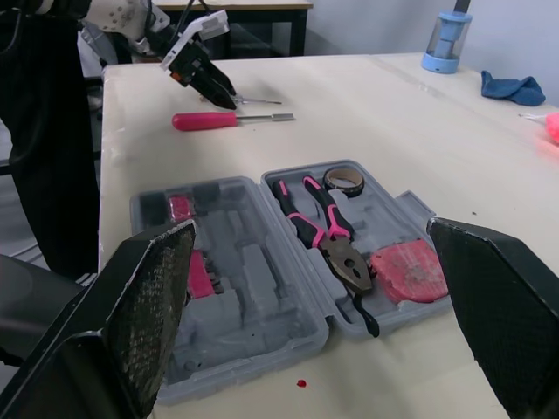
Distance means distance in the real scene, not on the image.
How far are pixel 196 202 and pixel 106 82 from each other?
0.389m

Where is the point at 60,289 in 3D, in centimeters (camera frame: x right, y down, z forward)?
(-24.0, 8.9, 37.3)

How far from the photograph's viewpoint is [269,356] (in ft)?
0.698

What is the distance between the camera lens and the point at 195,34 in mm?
466

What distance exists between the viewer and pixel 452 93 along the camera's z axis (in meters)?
0.670

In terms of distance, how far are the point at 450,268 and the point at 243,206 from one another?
0.872 feet

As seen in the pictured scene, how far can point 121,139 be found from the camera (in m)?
0.443

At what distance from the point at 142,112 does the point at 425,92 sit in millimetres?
543

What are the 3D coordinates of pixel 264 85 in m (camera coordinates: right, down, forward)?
(-0.026, -0.229, 0.626)

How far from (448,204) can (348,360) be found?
0.788 feet

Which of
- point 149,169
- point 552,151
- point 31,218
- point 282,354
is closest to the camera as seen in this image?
point 282,354

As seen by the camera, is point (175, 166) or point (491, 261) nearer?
point (491, 261)

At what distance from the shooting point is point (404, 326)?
25.2 centimetres

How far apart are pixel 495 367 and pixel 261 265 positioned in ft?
0.700

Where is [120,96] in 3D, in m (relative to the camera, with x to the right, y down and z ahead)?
(-0.250, -0.178, 0.535)

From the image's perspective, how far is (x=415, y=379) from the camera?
0.733ft

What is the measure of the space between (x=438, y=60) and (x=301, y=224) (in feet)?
2.092

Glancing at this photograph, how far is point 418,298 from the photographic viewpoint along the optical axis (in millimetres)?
248

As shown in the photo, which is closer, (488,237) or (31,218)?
(488,237)

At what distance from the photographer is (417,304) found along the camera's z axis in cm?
24.7

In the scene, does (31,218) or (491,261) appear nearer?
(491,261)

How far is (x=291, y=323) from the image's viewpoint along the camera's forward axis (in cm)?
24.7

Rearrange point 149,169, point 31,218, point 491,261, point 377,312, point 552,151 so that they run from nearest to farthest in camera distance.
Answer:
point 491,261
point 377,312
point 149,169
point 552,151
point 31,218
